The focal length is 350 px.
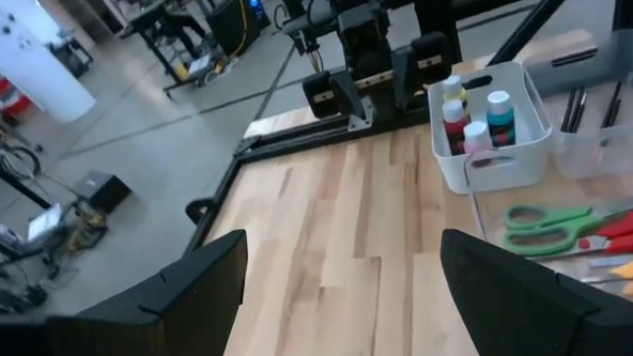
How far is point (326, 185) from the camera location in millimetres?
639

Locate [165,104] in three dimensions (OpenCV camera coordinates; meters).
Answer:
(-1.984, -0.966, 4.515)

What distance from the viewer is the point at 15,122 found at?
498.2 centimetres

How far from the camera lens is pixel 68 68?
519.5 cm

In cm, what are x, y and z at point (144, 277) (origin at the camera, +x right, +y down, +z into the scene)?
(-107.1, 62.1, 213.4)

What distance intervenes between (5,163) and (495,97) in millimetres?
3638

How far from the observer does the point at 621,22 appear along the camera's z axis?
473 mm

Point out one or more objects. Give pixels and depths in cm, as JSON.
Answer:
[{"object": "white tub", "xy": [499, 161], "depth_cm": 43.5}]

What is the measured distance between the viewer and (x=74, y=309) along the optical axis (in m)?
2.19

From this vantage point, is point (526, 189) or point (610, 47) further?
point (610, 47)

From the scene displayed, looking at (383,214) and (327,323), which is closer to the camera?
(327,323)

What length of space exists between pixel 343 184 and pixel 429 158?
152 millimetres

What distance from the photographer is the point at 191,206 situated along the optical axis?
28.96 inches

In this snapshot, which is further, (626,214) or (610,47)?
(610,47)

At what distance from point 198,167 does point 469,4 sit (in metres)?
2.50

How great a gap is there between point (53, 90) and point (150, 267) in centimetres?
399.2

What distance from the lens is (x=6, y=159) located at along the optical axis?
9.216 feet

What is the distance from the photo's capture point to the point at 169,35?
439.1cm
